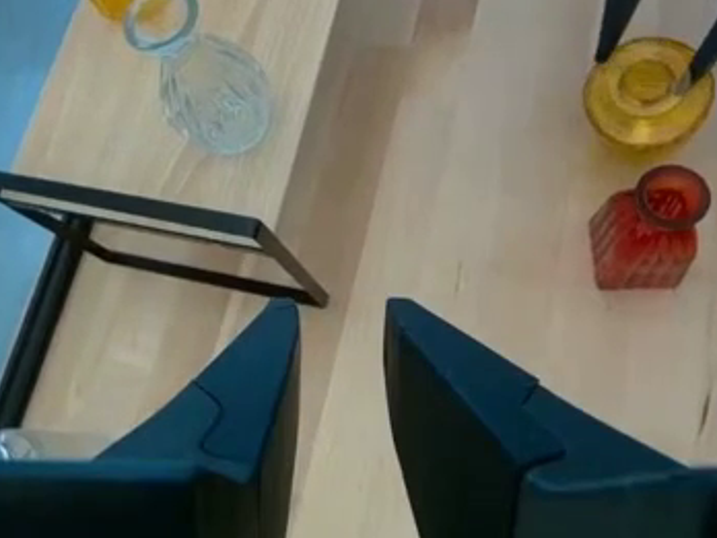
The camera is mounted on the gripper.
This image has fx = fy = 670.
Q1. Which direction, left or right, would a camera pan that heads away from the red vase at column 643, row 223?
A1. Left.

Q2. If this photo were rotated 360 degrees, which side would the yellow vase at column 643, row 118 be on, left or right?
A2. Right.

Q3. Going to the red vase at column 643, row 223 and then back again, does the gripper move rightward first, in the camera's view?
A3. Yes.

